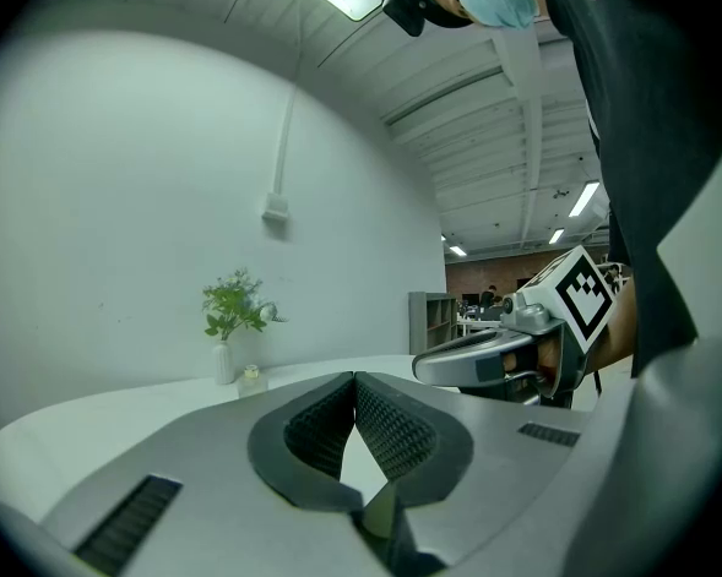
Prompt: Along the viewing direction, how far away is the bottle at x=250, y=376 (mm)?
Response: I'd estimate 345 mm.

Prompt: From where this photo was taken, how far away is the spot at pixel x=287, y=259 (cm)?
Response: About 71.5 cm.

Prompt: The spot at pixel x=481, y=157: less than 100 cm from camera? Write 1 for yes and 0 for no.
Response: 0

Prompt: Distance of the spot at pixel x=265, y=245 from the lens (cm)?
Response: That's 64.5 cm.

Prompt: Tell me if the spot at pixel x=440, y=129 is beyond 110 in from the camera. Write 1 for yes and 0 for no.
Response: 0

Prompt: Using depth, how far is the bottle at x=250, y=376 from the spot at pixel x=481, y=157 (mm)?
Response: Somewhere around 3317 mm.

